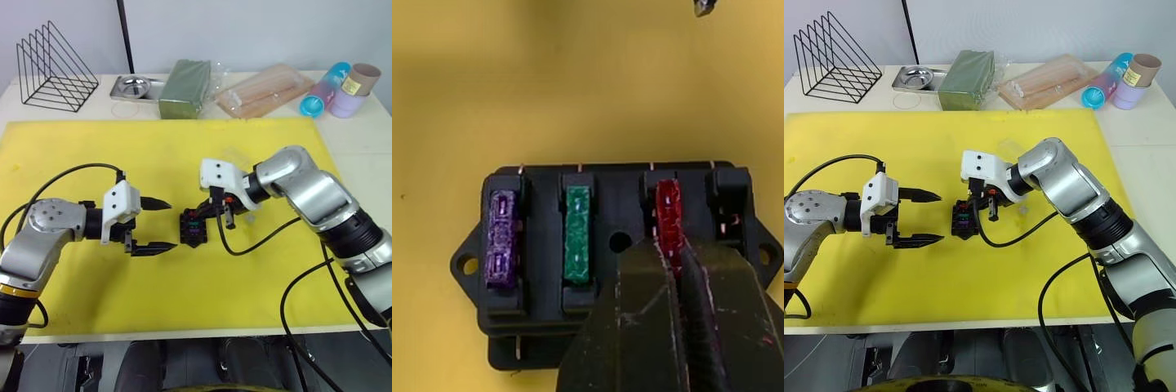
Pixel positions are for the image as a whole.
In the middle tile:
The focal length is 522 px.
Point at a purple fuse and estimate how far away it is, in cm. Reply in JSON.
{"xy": [502, 238], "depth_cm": 11.7}
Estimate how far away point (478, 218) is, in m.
0.138
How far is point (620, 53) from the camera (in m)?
0.150
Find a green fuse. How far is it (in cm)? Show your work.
Position in the image: (577, 235)
Endpoints: (576, 285), (578, 185)
Size in the image = sqrt((578 - 576)**2 + (285 - 185)**2) = 100 px
Real size ~ 2.4 cm
Depth = focal length * real size / size in the image = 522 * 2.4 / 100 = 12.5 cm
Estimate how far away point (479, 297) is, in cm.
11.7
